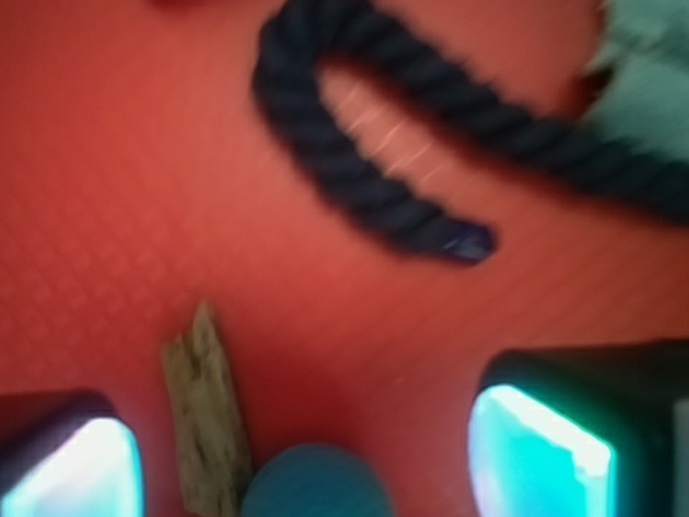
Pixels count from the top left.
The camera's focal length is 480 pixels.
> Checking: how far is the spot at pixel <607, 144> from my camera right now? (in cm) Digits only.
13.2
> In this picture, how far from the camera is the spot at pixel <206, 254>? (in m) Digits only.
0.139
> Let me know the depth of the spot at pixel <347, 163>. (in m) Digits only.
0.127
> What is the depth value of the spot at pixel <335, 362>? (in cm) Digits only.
14.3
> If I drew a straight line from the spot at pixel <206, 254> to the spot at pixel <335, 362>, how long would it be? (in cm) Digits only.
5.0
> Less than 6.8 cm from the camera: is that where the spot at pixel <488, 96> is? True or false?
false
